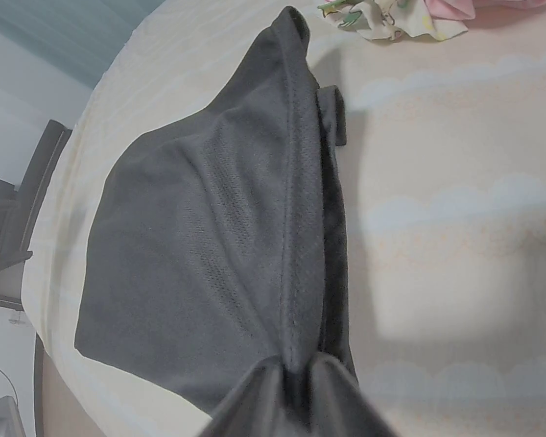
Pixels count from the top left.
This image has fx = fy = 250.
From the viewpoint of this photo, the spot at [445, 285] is 9 centimetres away.
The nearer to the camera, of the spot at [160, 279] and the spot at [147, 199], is the spot at [160, 279].
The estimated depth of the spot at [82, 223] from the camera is 39 centimetres.
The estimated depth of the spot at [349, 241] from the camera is 12 centimetres.
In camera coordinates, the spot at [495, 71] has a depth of 10 centimetres.
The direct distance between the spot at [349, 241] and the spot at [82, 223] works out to 46 centimetres.
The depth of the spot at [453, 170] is 10 centimetres.
